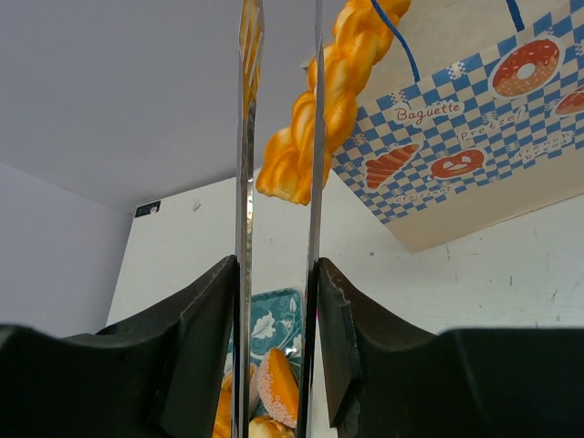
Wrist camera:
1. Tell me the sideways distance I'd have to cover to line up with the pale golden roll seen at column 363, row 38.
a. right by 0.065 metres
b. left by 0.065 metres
a. right by 0.065 metres
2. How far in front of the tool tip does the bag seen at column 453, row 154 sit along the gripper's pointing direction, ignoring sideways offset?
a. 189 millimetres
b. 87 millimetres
a. 189 millimetres
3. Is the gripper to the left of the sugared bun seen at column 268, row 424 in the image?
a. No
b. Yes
a. No
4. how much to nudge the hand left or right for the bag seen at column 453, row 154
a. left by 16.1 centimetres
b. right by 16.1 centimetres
b. right by 16.1 centimetres
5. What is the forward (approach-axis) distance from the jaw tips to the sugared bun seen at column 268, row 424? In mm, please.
11 millimetres
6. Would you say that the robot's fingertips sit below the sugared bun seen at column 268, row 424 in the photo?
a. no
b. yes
a. no
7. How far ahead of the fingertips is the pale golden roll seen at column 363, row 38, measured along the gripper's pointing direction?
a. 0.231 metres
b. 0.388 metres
a. 0.231 metres
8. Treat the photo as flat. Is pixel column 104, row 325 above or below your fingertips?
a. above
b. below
b. below
